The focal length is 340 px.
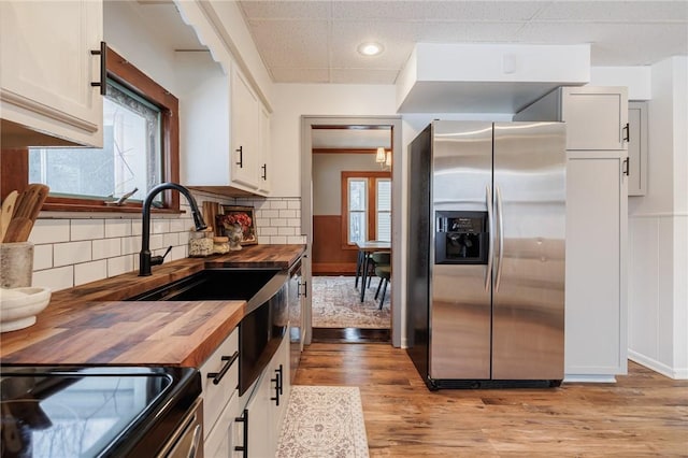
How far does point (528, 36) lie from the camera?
219 cm

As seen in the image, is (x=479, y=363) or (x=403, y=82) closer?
(x=479, y=363)

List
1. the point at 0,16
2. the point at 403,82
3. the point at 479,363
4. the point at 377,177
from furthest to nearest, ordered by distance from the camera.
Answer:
the point at 377,177 > the point at 403,82 > the point at 479,363 > the point at 0,16

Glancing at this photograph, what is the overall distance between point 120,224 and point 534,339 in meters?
2.47

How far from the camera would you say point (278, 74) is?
111 inches

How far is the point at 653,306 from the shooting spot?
2.59 meters

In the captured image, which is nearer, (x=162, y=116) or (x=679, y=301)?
(x=162, y=116)

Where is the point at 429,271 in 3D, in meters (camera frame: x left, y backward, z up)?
(-0.58, -2.27, -0.29)

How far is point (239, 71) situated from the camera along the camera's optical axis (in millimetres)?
2045

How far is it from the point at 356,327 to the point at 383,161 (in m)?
2.27

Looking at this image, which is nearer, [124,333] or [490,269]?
[124,333]

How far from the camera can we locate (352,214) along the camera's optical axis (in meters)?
6.65

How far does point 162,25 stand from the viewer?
1.68 metres

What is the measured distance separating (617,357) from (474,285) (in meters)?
1.19

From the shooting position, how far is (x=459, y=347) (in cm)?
222

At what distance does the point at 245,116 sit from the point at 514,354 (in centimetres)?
235

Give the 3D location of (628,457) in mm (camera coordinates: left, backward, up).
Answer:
(-1387, -1645, -1114)

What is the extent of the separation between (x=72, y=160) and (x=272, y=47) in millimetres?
1589

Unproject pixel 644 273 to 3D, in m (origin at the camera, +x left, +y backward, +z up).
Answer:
(-2.36, -2.65, -0.35)

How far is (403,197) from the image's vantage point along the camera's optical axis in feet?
9.84

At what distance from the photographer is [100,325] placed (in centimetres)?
78

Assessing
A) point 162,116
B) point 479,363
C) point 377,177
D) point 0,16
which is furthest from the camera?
point 377,177

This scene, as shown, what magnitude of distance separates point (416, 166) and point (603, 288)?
5.15ft
